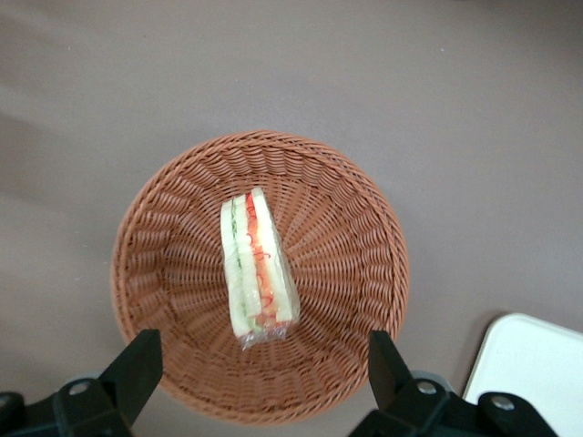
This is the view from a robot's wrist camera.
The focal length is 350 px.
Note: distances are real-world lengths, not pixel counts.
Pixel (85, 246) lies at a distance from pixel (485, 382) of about 19 inches.
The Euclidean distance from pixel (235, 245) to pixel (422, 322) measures 10 inches.
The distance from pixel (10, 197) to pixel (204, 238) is 9 inches.
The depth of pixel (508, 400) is 4 inches.
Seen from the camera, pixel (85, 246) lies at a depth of 15 inches.
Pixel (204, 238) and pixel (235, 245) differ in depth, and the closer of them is pixel (235, 245).
